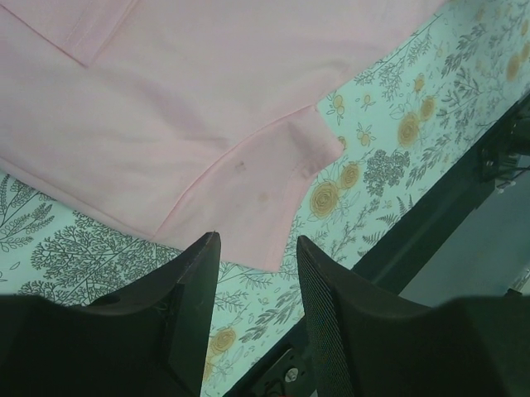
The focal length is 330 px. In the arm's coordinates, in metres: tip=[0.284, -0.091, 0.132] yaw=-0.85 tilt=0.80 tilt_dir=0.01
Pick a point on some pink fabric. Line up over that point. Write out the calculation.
Pink fabric: at (190, 132)
Where the gripper would land: (169, 186)
Offset right in the picture ≈ 0.019 m
Offset up in the picture ≈ 0.039 m
Picture right, in the arm's axes = (cos(yaw), sin(yaw)) = (cos(-0.85), sin(-0.85)) = (0.660, -0.751)
Picture up, in the arm's axes = (-sin(yaw), cos(yaw)) = (0.751, 0.660)
Move = offset right × picture right + offset up × picture up = 0.019 × (0.660, -0.751) + 0.039 × (0.751, 0.660) = (0.042, 0.011) m
New position = tip + move = (0.284, -0.091) + (0.042, 0.011) = (0.326, -0.080) m
Distance to move = √(0.042² + 0.011²) = 0.043 m
Lined up already (within 0.02 m)? 0.043 ≥ 0.02, so no
